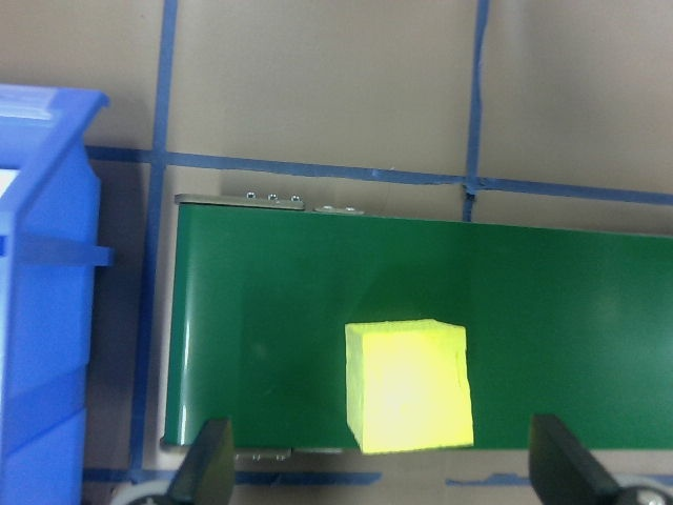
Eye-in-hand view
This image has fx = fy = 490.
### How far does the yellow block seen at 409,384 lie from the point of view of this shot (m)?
0.262 m

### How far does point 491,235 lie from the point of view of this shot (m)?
0.319 m

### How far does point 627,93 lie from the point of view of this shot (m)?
0.403 m

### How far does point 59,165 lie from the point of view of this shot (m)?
0.267 m

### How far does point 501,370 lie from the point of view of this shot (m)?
0.318 m

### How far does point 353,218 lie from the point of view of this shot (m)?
0.310 m

